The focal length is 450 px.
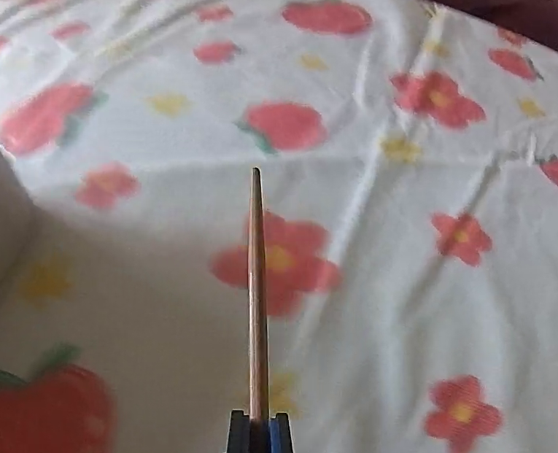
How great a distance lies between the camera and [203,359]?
7.25 inches

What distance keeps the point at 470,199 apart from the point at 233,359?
16.1 centimetres

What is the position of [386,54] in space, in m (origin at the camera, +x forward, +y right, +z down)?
(0.336, 0.085, -0.141)

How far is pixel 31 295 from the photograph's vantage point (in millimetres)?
203

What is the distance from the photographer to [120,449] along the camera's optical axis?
159 mm

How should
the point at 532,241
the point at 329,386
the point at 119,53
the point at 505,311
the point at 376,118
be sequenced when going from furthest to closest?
the point at 119,53, the point at 376,118, the point at 532,241, the point at 505,311, the point at 329,386

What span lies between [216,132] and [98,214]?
0.087 metres

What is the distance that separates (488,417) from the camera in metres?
0.169

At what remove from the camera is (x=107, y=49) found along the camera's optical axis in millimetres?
346

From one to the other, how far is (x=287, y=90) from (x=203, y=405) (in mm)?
214

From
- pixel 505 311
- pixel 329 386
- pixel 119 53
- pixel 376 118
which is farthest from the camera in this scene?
pixel 119 53

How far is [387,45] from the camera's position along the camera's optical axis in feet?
1.135

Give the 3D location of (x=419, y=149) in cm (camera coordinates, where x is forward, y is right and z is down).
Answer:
(26.7, 8.6, -5.0)

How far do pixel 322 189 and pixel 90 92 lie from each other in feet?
0.633

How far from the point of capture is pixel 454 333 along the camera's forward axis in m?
0.193

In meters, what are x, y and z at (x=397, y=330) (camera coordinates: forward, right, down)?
(0.194, 0.054, 0.045)

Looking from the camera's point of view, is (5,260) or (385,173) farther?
(385,173)

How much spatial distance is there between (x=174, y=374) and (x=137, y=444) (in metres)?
0.034

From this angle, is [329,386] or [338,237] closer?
[329,386]

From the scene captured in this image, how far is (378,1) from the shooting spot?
40.3 centimetres

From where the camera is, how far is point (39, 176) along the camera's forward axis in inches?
10.02

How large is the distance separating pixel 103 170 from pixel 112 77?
10.6cm

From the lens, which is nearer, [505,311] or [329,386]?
[329,386]
